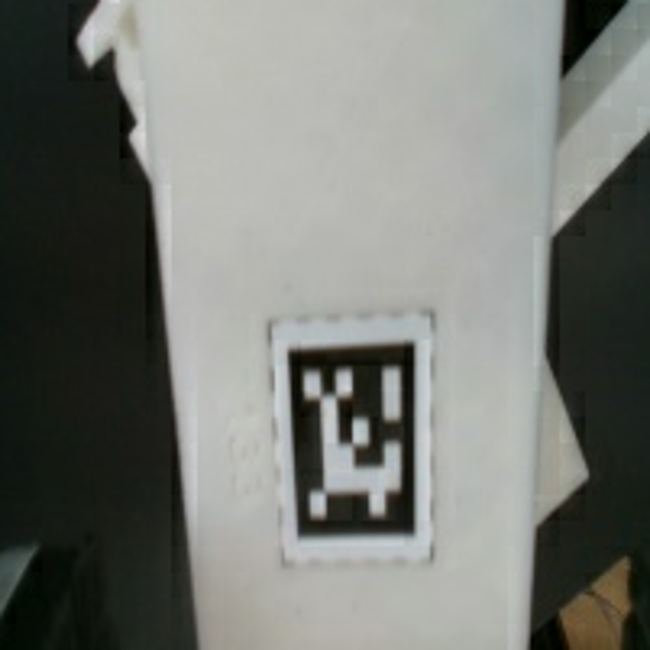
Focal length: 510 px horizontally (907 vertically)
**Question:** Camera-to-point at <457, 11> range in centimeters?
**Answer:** 6.7 cm

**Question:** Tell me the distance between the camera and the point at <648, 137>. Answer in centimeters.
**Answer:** 24.0 cm

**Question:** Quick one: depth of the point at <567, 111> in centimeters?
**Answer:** 21.9 cm

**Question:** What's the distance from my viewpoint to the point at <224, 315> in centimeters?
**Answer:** 7.7 cm

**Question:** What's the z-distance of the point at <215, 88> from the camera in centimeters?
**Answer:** 7.1 cm

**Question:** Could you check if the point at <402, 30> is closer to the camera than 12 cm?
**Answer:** yep

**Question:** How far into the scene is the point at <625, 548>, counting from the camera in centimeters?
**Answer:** 30.3 cm

